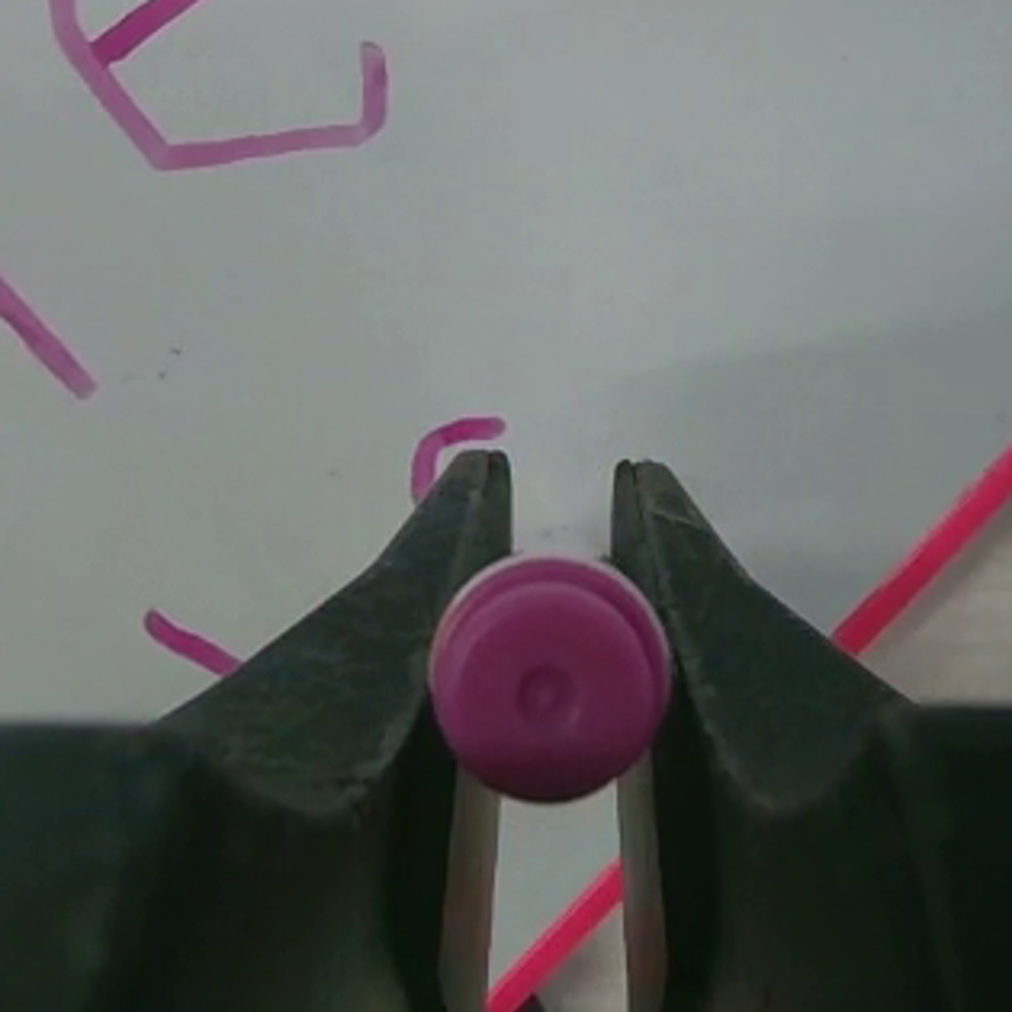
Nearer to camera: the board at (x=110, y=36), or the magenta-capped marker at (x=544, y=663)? The magenta-capped marker
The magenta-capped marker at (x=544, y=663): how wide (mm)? Around 14 millimetres
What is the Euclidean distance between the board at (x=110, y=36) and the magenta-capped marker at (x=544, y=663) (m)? Around 0.096 metres
